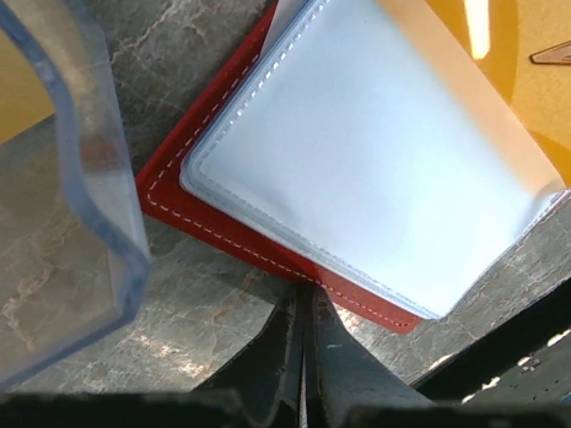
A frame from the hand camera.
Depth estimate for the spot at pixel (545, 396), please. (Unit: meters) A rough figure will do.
approx. 0.24 meters

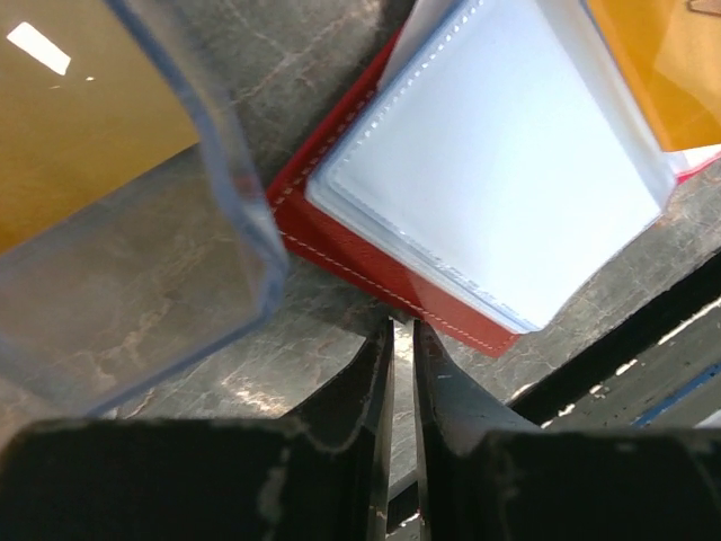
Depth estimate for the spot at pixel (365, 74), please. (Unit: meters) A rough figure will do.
approx. 0.10 meters

